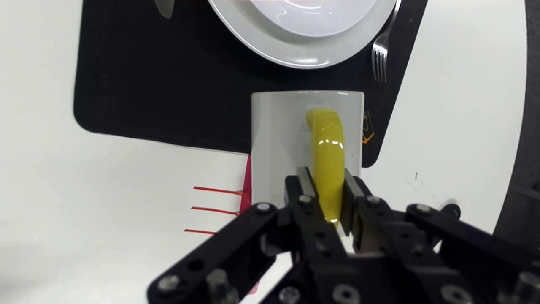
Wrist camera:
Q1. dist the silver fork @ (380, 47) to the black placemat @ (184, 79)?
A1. My estimate is 24.5 cm.

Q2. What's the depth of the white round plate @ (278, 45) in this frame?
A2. 28.7 cm from the camera.

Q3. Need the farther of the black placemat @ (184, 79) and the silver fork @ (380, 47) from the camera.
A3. That would be the silver fork.

